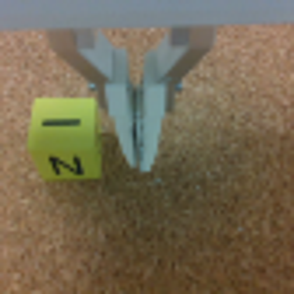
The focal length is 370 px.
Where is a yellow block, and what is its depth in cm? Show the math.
Position in the image: (64, 141)
Edges: (64, 99), (64, 176)
Span in pixels = 176 − 99 = 77 px
Actual span ≈ 4.3 cm
Depth = focal length × actual span ÷ span in pixels = 370 × 4.3 ÷ 77 = 20.7 cm
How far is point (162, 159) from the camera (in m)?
0.23
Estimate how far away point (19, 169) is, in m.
0.22
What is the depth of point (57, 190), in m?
0.22
